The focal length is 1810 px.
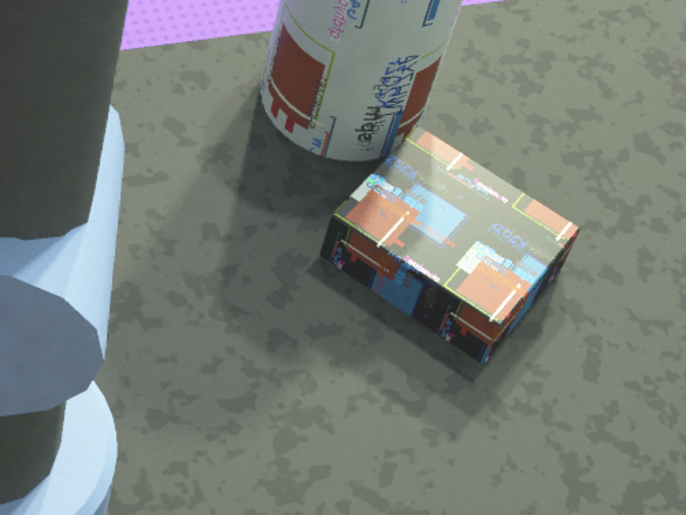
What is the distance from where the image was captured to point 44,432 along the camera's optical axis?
604mm

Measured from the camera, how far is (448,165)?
76.7 centimetres

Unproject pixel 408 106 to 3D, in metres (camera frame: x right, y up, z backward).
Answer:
(0.028, 0.064, -0.773)

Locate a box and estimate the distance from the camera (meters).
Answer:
(448, 243), 0.741 meters

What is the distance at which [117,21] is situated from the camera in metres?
0.456

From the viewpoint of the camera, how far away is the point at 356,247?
742 mm

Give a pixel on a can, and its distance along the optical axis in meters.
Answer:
(364, 26), 0.724 meters

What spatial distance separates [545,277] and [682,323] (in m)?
0.068

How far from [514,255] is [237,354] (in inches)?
4.74

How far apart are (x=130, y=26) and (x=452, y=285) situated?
1.004 m

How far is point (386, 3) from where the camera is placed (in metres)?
0.713

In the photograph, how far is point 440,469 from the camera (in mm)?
710

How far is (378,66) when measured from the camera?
0.742 metres

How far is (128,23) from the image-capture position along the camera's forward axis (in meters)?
1.679

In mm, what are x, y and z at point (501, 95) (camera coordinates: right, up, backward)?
(73, 75, -837)
